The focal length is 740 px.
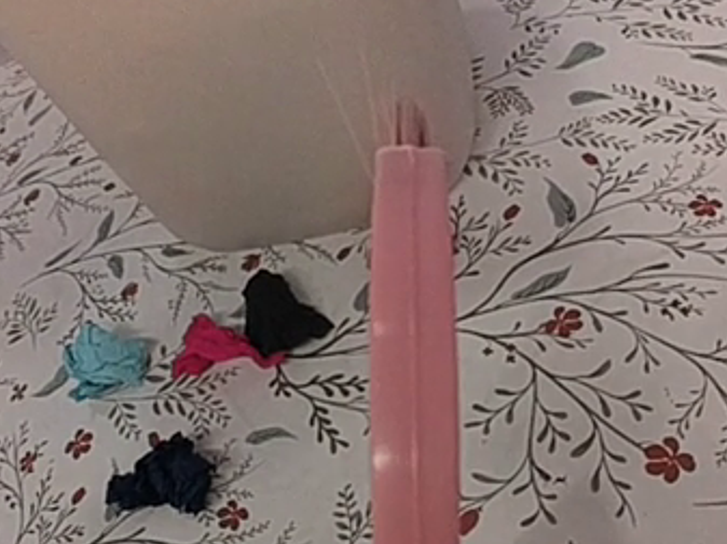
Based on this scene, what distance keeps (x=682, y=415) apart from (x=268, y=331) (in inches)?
7.10

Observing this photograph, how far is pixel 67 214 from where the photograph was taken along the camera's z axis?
473 mm

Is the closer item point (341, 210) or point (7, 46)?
point (7, 46)

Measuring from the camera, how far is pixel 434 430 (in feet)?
0.246

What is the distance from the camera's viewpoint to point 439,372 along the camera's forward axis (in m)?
0.077

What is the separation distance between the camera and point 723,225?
0.304 metres

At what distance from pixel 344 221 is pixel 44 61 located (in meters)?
0.162

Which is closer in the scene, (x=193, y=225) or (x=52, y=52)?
(x=52, y=52)

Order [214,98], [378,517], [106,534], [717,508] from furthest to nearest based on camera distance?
[106,534], [214,98], [717,508], [378,517]

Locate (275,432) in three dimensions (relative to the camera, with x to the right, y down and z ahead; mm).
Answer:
(-39, 70, 316)

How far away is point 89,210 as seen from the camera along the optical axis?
46.7cm

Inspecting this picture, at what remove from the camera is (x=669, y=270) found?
299mm

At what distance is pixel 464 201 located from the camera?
360 millimetres

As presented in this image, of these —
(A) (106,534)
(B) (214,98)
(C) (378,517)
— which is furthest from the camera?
(A) (106,534)

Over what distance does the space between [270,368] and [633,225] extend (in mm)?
178

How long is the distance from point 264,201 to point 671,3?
279 millimetres

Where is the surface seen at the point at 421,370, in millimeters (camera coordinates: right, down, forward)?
(6, 10, 77)

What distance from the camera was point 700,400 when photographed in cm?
26.1

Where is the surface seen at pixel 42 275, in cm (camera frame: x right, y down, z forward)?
(-20.7, -0.2, 44.4)

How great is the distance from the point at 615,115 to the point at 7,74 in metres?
0.587

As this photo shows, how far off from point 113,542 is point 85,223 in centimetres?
22.6

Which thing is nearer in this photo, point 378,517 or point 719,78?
point 378,517

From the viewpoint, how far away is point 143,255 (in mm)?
417
